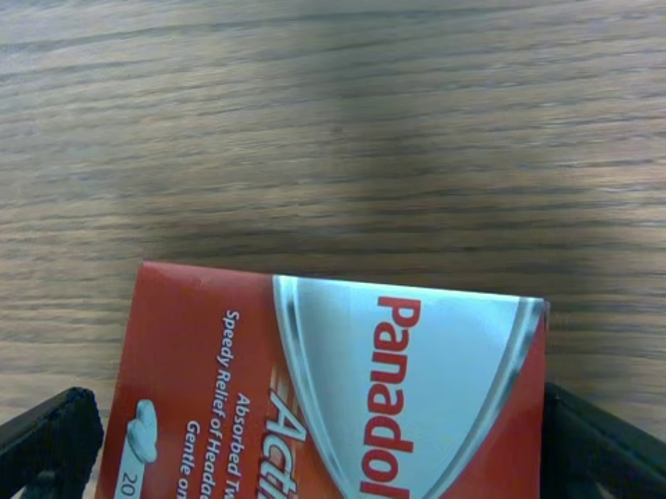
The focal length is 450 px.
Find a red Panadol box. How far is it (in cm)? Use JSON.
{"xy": [315, 388], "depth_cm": 8.5}
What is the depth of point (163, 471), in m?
0.088
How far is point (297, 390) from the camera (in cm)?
8.6
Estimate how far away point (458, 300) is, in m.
0.084
